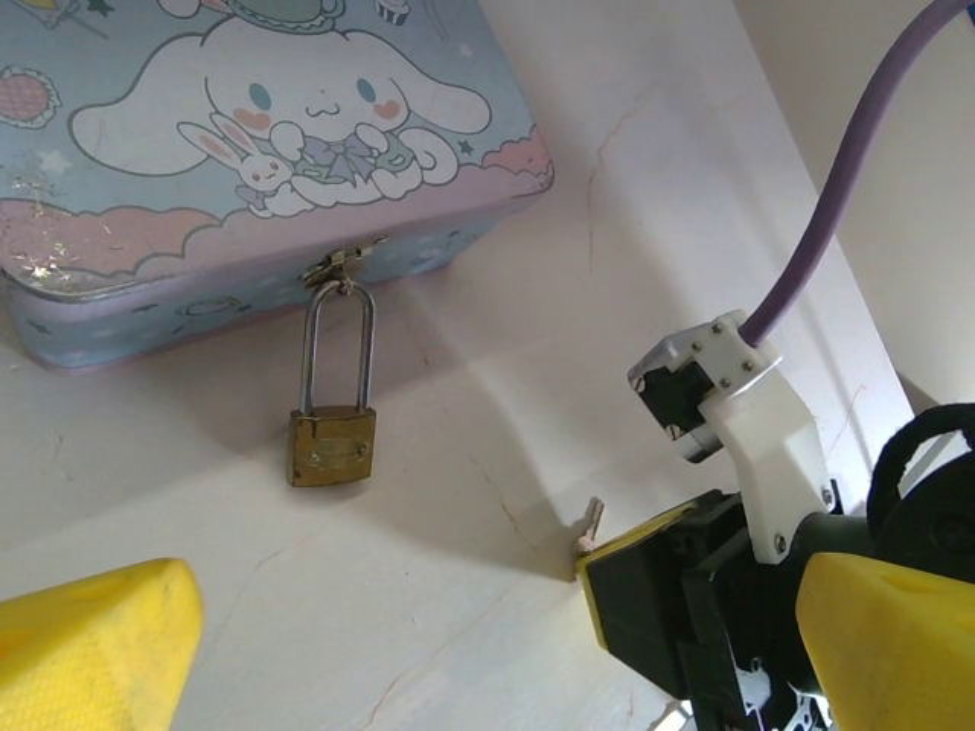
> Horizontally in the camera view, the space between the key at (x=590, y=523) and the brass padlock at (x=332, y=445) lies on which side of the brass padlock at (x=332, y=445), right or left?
right
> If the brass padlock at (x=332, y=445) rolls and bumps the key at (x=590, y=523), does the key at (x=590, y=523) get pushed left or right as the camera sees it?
right
